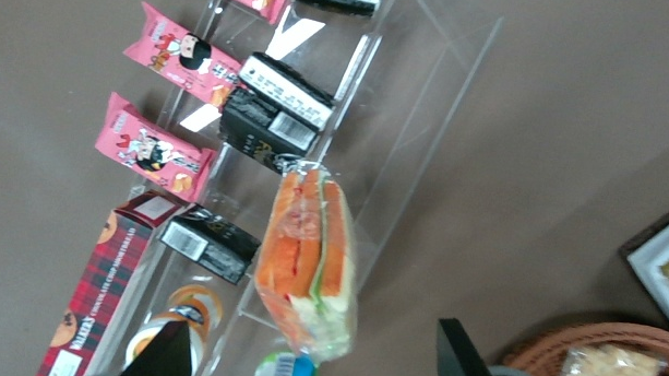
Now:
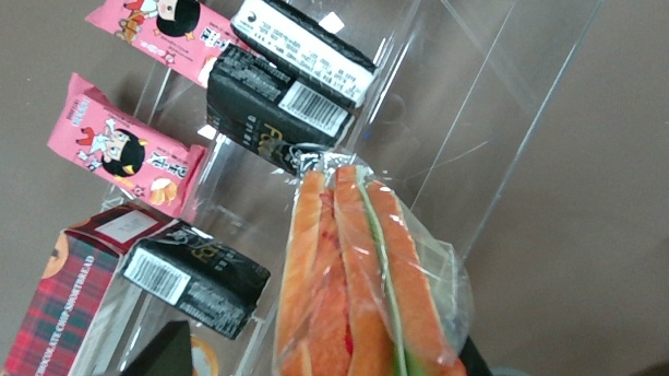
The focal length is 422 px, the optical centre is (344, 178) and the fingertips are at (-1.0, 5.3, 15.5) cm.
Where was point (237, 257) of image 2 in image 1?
[237, 230]
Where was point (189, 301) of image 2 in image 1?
[206, 258]
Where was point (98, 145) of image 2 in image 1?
[133, 148]
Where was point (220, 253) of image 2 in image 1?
[226, 227]
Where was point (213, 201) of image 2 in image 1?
[218, 190]
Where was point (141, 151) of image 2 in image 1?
[165, 152]
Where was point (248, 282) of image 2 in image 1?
[245, 247]
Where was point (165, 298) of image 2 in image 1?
[190, 256]
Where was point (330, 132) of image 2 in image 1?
[302, 147]
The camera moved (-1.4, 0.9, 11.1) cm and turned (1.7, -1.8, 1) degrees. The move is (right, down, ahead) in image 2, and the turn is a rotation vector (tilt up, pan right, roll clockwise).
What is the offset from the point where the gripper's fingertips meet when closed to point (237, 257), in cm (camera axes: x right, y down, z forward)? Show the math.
In image 1: (237, 230)
Lens distortion: small, but the parallax is too slight for a reliable depth
Depth by eye ≈ 26.1 cm
Right of the camera = (x − centre x) × depth / focal length = (237 − 344) × 26.1 / 422 = -6.6 cm
Down from the camera = (y − centre y) × depth / focal length = (257 − 178) × 26.1 / 422 = 4.9 cm
Offset = (right, down, depth) − fingertips = (-6.6, 4.9, 26.1) − (-1.0, 5.3, 15.5) = (-5.6, -0.4, 10.6) cm
Between the fingers? no
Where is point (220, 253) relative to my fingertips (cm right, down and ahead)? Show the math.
In image 1: (226, 227)
Lens distortion: small
Without the rotation = (226, 227) rotated by (-1.7, 1.8, -1) degrees = (241, 241)
Shift in x = 241 − 220 = 21 px
Pixels from centre = 241 − 344 = -103 px
Depth = (focal length × move right − pixels from centre × move ahead) / shift = (422 × (-1.4) − (-103) × 11.1) / 21 = (-590.8 − (-1143.3)) / 21 = 552.5 / 21 = 26.3 cm
Right of the camera = (x − centre x) × depth / focal length = (220 − 344) × 26.3 / 422 = -7.7 cm
Down from the camera = (y − centre y) × depth / focal length = (253 − 178) × 26.3 / 422 = 4.7 cm
Offset = (right, down, depth) − fingertips = (-7.7, 4.7, 26.3) − (-1.0, 5.3, 15.5) = (-6.7, -0.6, 10.8) cm
Between the fingers? no
